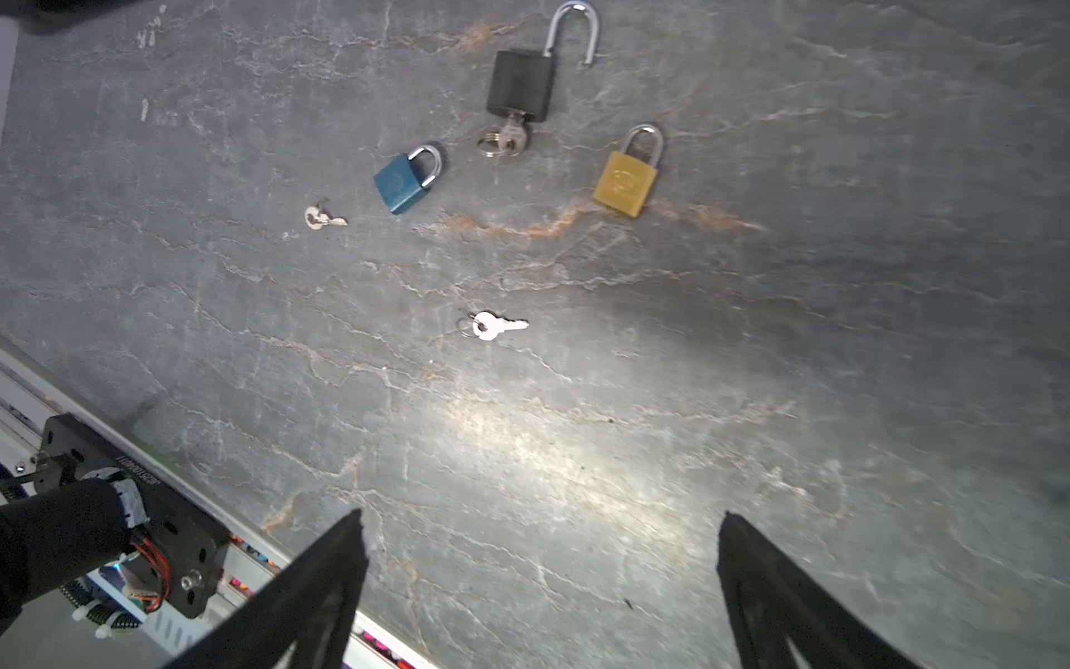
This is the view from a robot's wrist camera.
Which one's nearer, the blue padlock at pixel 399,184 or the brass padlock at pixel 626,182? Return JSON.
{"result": "brass padlock"}
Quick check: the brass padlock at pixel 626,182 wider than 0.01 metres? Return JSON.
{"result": true}
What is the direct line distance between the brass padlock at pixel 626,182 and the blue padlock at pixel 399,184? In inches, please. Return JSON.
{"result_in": 5.1}
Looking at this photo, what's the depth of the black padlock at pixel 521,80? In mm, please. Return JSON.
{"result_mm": 201}
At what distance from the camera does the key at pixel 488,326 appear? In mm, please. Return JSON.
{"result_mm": 220}
